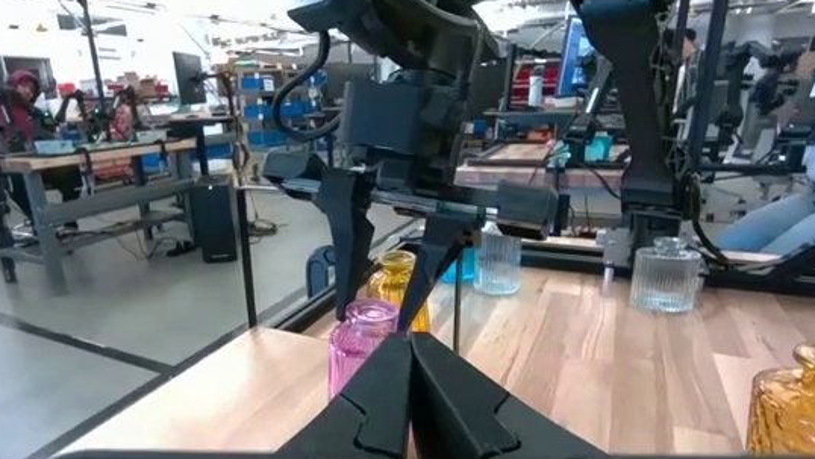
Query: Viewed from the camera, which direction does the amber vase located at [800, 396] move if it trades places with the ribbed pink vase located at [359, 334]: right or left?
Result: left
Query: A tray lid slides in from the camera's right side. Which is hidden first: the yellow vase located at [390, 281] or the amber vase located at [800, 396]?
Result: the amber vase
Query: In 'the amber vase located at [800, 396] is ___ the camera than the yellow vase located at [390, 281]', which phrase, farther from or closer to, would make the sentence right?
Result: closer to
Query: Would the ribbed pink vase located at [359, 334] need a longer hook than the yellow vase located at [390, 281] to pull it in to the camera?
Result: no
